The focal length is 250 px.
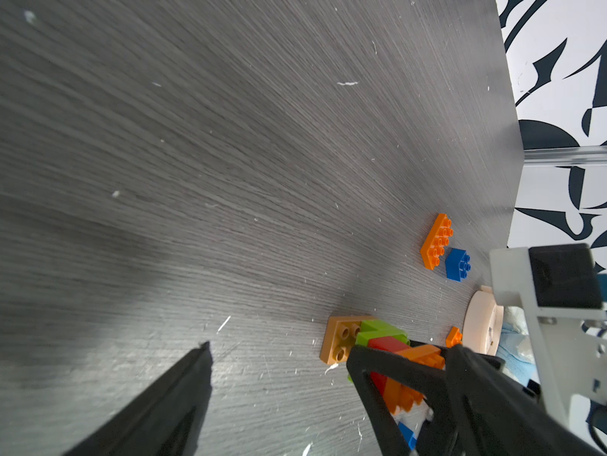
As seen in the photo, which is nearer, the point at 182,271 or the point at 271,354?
the point at 182,271

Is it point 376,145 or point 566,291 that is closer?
point 566,291

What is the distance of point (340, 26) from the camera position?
0.579 feet

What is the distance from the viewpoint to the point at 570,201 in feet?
2.073

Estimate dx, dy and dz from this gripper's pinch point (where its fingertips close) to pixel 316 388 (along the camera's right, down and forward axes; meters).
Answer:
(0.004, 0.073, 0.112)

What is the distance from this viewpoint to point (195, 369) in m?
0.096

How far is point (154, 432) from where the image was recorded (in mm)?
77

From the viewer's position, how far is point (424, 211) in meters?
0.295

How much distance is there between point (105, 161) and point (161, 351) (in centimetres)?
8.5

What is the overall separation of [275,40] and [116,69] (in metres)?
0.083

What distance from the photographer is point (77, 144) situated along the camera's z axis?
0.102 m

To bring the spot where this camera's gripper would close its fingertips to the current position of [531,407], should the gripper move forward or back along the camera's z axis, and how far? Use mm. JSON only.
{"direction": "back", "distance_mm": 38}

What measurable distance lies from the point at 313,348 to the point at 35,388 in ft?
0.485

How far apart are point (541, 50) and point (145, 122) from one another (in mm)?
706

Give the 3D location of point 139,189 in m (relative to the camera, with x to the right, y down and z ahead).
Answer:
(-0.071, -0.016, 0.116)

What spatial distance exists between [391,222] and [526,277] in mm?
131

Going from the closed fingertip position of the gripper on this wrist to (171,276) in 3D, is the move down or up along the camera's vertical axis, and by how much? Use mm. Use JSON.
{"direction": "up", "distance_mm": 26}

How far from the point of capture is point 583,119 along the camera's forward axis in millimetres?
550

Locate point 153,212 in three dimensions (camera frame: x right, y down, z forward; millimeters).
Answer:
(-67, -7, 121)

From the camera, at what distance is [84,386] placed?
0.374ft

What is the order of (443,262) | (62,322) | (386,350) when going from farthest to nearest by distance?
(443,262) > (386,350) > (62,322)

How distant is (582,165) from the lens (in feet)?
2.084

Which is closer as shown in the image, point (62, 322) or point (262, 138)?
point (62, 322)

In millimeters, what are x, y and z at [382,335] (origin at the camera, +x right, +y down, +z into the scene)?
(65, 81, 204)

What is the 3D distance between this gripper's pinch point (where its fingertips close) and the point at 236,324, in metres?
0.075

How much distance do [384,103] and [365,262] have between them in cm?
13.5

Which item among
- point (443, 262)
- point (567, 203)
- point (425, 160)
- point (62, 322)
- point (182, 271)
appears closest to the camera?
point (62, 322)
